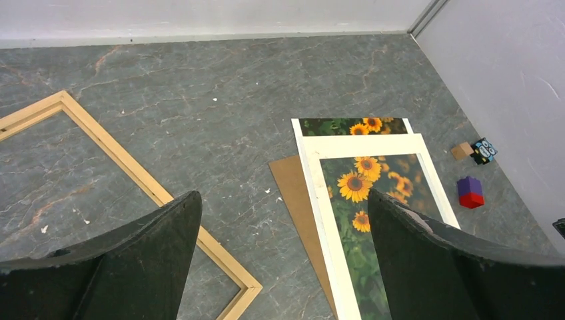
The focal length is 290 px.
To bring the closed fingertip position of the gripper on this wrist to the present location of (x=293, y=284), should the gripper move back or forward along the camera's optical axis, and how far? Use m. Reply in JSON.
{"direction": "forward", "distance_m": 0.294}

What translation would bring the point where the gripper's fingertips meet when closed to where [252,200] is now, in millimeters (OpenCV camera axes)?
(-57, 47, 332)

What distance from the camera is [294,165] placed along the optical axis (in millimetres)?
535

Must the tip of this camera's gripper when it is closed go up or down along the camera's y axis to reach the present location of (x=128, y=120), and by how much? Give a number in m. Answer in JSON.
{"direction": "up", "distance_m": 0.086}

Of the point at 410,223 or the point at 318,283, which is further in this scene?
the point at 318,283

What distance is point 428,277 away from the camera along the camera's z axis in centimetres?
8.5

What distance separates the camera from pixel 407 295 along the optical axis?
10.0 centimetres

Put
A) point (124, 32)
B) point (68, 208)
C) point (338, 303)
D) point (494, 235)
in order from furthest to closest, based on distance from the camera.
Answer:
point (494, 235), point (124, 32), point (338, 303), point (68, 208)

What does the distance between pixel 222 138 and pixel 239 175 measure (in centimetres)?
7.7

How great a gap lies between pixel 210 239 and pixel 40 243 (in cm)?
21.4

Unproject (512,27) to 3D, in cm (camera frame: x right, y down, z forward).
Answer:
(52.8, -31.4, 66.7)

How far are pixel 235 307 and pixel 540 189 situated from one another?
744 mm

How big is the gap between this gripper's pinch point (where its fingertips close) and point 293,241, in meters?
0.34

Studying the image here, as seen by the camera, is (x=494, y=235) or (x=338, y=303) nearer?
(x=338, y=303)

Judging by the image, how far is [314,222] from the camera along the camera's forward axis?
497 mm

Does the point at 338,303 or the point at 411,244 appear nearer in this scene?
the point at 411,244

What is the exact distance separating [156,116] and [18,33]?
0.26 m

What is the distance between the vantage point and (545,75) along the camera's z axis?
632mm

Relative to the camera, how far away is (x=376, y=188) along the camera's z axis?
56.7 centimetres

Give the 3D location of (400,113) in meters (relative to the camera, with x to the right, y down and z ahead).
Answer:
(0.271, -0.113, 0.686)

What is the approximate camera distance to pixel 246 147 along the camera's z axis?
52.1cm

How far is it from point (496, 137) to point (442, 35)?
12.82 inches

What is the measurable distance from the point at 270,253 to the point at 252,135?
0.696 ft

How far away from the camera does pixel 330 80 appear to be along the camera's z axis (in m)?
0.66

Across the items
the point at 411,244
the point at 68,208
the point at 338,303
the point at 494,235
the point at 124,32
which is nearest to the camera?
the point at 411,244

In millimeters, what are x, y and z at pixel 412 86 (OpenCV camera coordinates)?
(325, -194, 746)

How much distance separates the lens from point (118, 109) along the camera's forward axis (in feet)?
1.58
